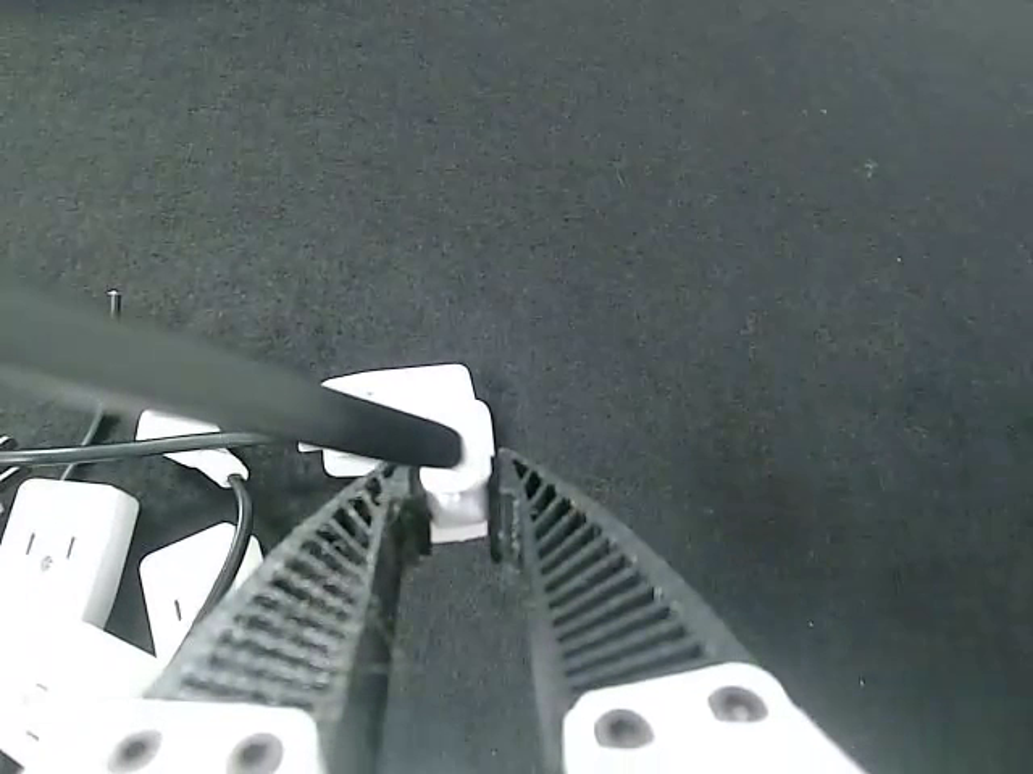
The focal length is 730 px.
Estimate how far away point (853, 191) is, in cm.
28.4
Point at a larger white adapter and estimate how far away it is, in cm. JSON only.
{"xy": [70, 528], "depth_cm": 21.1}
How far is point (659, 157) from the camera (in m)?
0.30
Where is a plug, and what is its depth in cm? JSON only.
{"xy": [178, 573], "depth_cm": 20.8}
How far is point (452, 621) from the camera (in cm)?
21.7
